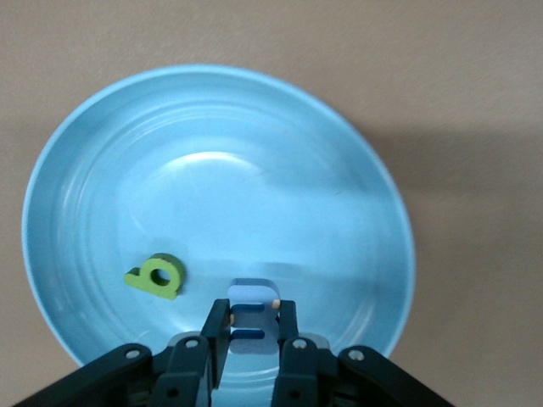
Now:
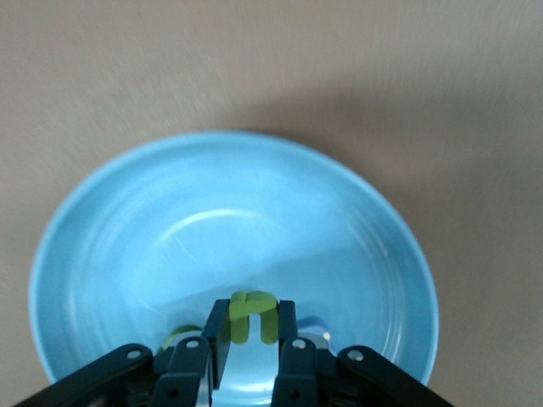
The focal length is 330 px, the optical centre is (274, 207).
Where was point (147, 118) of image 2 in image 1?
[199, 42]
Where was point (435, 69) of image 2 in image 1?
[483, 91]
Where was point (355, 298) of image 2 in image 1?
[333, 279]
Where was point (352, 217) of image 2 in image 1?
[359, 202]
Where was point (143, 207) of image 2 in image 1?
[167, 127]
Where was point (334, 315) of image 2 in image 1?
[309, 288]
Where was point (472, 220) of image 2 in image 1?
[462, 243]
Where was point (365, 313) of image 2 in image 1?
[337, 295]
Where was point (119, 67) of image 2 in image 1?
out of view
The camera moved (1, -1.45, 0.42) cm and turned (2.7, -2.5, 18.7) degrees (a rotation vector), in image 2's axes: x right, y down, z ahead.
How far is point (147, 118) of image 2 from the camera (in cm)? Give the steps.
Same point in image 1: (199, 42)
Lens distortion: small
Corrected for the turn = (199, 42) rotated by (-2.7, 2.5, -18.7) degrees = (170, 92)
Shift in y = 92 − 118 = -26 px
Pixels from centre = 92 − 207 = -115 px
Depth = (focal length × move down − pixels from centre × move ahead) / shift = (330 × (-1.45) − (-115) × 0.42) / (-26) = (-478.5 − (-48.3)) / (-26) = -430.2 / (-26) = 16.5 cm
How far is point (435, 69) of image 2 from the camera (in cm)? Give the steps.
Same point in image 1: (483, 91)
Lens distortion: small
Corrected for the turn = (483, 91) rotated by (-2.7, 2.5, -18.7) degrees = (452, 42)
Shift in y = 42 − 69 = -27 px
Pixels from centre = 42 − 207 = -165 px
Depth = (focal length × move down − pixels from centre × move ahead) / shift = (330 × (-1.45) − (-165) × 0.42) / (-27) = (-478.5 − (-69.3)) / (-27) = -409.2 / (-27) = 15.2 cm
